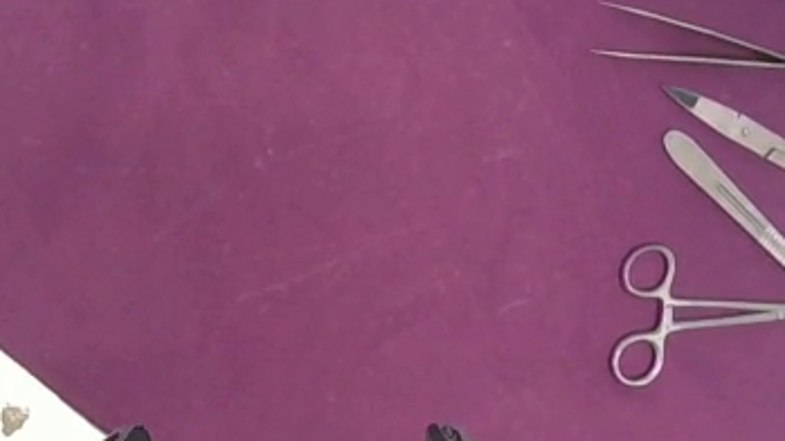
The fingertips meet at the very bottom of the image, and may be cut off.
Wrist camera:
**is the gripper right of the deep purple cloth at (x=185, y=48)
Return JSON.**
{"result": true}

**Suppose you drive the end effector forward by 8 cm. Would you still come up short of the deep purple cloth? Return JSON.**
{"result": true}

